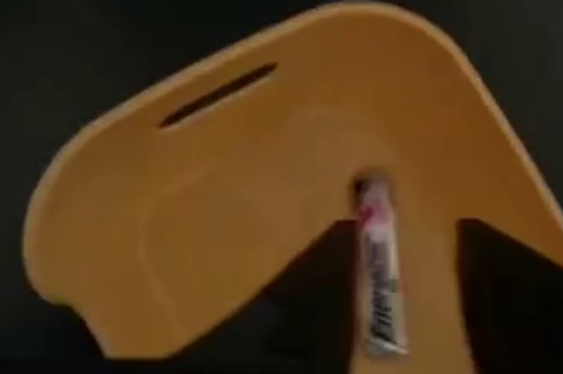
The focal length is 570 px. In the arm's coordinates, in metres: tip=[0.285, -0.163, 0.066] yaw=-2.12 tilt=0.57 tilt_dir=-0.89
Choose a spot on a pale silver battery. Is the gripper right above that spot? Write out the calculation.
Pale silver battery: pixel (380, 283)
Where the gripper would land: (331, 241)
Gap right in the picture ≈ 0.014 m
Gap up in the picture ≈ -0.013 m
Picture right, in the arm's axes = (cos(yaw), sin(yaw)) = (cos(-2.12), sin(-2.12)) = (-0.522, -0.853)
Picture up, in the arm's axes = (-sin(yaw), cos(yaw)) = (0.853, -0.522)
Move = gap right * picture right + gap up * picture up = 0.014 * (-0.522, -0.853) + (-0.013) * (0.853, -0.522) = (-0.018, -0.005) m
Goal = tip + move = (0.285, -0.163) + (-0.018, -0.005) = (0.267, -0.168) m
Distance to move = sqrt((-0.018)^2 + (-0.005)^2) = 0.019 m
Lined up (within 0.02 m)? 0.019 < 0.02, so yes
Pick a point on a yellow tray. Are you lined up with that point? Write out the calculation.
Yellow tray: pixel (187, 210)
Where the gripper would land: (331, 241)
Gap right in the picture ≈ -0.044 m
Gap up in the picture ≈ 0.009 m
Picture right, in the arm's axes = (cos(yaw), sin(yaw)) = (cos(-2.12), sin(-2.12)) = (-0.522, -0.853)
Picture up, in the arm's axes = (-sin(yaw), cos(yaw)) = (0.853, -0.522)
Move = gap right * picture right + gap up * picture up = -0.044 * (-0.522, -0.853) + 0.009 * (0.853, -0.522) = (0.031, 0.033) m
Goal = tip + move = (0.285, -0.163) + (0.031, 0.033) = (0.316, -0.130) m
Distance to move = sqrt(0.031^2 + 0.033^2) = 0.045 m
Lined up (within 0.02 m)? 0.045 >= 0.02, so no
